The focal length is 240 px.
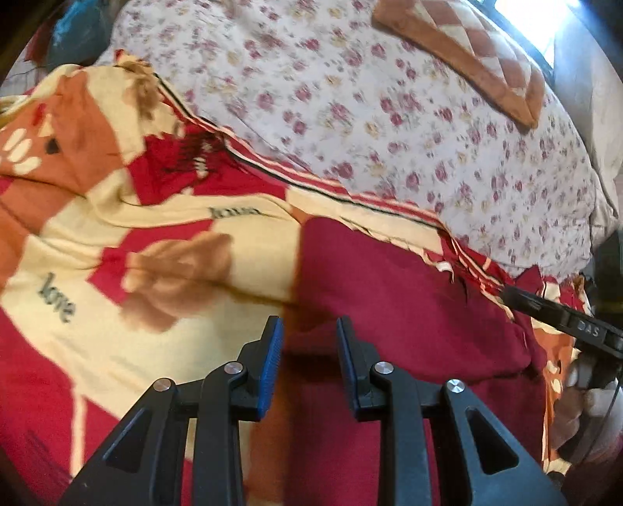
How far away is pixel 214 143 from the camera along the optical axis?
29.1 cm

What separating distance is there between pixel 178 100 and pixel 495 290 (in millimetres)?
668

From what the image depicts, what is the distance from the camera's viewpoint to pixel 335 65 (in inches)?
11.29

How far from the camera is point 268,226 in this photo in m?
0.25

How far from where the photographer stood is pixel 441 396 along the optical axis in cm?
6.4

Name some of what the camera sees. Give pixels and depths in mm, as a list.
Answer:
- floral sheet (350, 116): 311 mm

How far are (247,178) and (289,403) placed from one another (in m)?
0.28

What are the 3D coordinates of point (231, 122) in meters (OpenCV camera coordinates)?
(-0.119, -0.206, 0.301)

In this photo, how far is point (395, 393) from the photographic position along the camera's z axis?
64 mm

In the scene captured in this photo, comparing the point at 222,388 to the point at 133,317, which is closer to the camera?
the point at 222,388

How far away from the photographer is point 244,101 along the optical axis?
0.957 feet

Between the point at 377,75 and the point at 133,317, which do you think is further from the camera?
the point at 377,75

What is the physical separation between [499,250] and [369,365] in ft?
1.61

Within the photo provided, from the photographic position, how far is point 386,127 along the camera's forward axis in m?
0.32

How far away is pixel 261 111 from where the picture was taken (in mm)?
299

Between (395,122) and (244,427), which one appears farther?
(395,122)

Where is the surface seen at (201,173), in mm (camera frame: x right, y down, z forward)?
(-142, -112, 269)

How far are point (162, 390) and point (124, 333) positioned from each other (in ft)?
0.35
